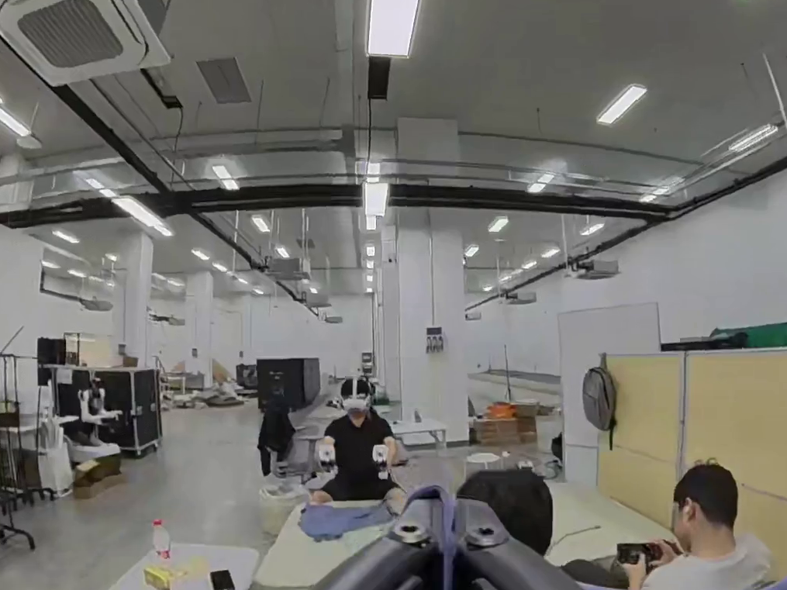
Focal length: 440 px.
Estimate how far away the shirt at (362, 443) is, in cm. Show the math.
True size ≈ 42.4 cm
Opposite edges: (336, 453), (392, 433)
Apparent size = √((392 − 336)² + (453 − 433)²) = 59 px
Depth = focal length × true size ÷ apparent size = 440 × 42.4 ÷ 59 = 316.2 cm
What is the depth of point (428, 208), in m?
6.540
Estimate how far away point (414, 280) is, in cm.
635.5
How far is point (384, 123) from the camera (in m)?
6.684
